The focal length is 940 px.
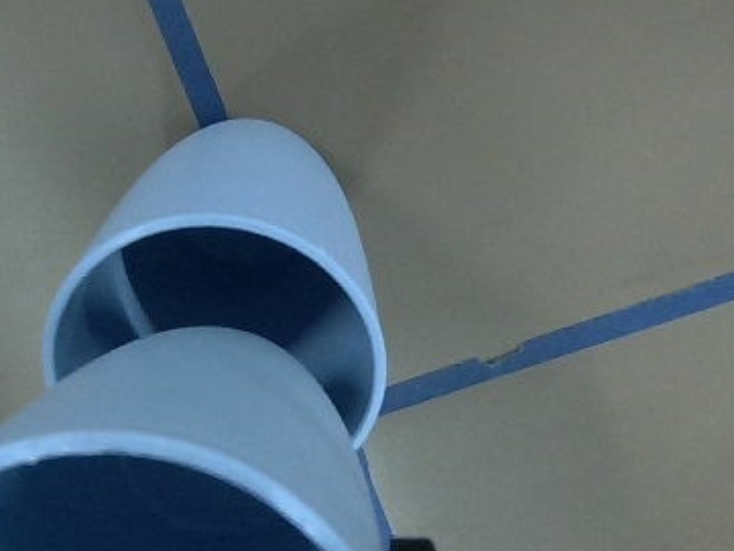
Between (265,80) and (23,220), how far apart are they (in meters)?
0.09

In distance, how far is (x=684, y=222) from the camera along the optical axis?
1.023 ft

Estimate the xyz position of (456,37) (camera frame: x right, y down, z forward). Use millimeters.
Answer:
(27, -73, 292)

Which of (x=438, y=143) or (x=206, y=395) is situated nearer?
(x=206, y=395)

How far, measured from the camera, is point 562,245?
0.31 metres

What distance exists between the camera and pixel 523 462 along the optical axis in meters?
0.34

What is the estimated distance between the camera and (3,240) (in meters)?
0.31

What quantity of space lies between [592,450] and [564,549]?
0.135ft

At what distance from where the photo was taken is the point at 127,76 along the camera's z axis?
294 mm

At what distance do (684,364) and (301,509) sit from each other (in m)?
0.23

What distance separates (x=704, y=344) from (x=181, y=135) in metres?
0.19

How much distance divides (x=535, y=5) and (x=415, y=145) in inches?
2.19

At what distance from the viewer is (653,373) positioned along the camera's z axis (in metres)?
0.33

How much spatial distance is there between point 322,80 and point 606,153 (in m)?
0.09

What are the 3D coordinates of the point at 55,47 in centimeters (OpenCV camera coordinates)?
(-9.8, -7.2, 29.1)

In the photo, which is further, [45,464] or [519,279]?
[519,279]

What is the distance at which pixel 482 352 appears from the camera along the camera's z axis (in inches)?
12.80

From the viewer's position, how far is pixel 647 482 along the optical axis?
34.1cm

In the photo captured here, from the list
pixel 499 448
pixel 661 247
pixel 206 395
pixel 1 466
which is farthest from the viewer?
pixel 499 448

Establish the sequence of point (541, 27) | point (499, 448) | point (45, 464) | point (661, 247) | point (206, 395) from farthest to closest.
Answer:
point (499, 448), point (661, 247), point (541, 27), point (45, 464), point (206, 395)

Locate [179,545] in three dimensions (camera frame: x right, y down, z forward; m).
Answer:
(-0.044, 0.063, 0.219)

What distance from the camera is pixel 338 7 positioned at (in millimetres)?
288

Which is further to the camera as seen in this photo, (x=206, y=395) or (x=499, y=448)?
(x=499, y=448)
